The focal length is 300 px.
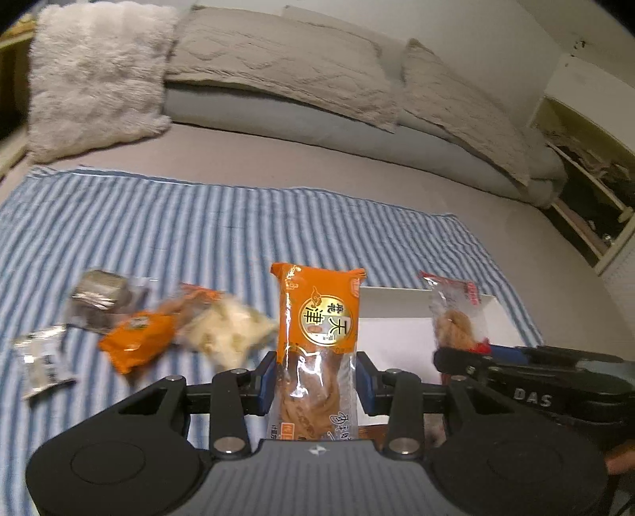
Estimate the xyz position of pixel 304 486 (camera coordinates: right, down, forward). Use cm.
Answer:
(-0.2, 3.8, 4.9)

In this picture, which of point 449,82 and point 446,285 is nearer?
point 446,285

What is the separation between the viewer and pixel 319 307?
0.511 ft

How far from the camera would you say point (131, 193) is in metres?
0.386

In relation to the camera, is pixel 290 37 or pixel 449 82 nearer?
pixel 290 37

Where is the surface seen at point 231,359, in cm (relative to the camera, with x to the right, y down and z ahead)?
(-8.4, 6.8, 27.7)

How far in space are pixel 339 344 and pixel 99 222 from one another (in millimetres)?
389

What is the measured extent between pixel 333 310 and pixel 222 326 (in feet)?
0.562

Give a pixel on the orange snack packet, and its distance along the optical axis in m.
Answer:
[318,318], 0.153 m

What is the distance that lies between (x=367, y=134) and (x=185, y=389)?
0.899 m

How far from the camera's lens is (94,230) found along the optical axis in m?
0.319

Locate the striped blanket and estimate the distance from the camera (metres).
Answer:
(199, 222), 0.402 metres

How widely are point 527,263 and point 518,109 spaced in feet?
3.649

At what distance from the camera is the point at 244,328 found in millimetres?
299

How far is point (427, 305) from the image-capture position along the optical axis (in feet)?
1.296

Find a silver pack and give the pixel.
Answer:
(44, 361)

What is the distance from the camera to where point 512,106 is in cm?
109.9

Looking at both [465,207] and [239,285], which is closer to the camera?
[239,285]

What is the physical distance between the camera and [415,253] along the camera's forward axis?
52.1cm

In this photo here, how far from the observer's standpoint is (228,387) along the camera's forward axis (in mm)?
92
